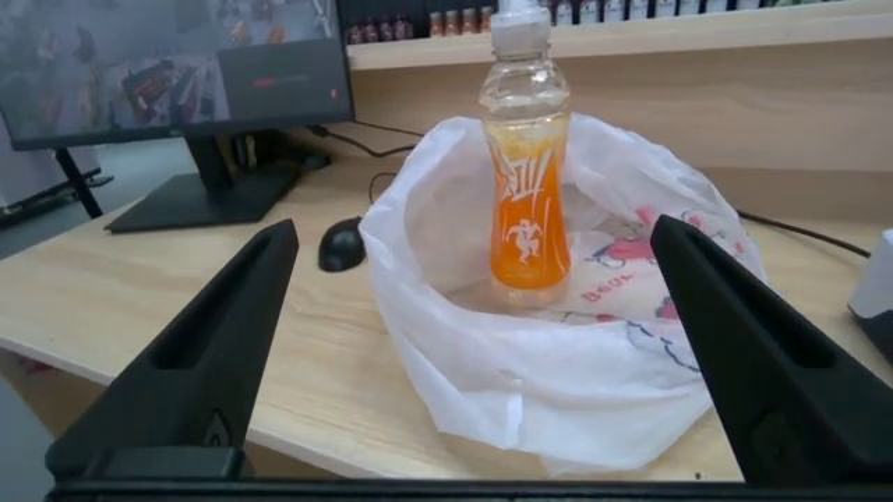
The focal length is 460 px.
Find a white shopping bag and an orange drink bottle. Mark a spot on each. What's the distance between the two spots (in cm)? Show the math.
White shopping bag: pixel (565, 382), depth: about 27.2 cm
Orange drink bottle: pixel (525, 92), depth: about 30.2 cm
Gap across the image: about 18.3 cm
Depth gap = 30.2 - 27.2 = 3.0 cm
Total distance = sqrt(gap across the image^2 + depth gap^2) = sqrt(18.3^2 + 3.0^2) = 18.5 cm
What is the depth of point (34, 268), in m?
0.58
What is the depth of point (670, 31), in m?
0.45
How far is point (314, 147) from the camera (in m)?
0.77
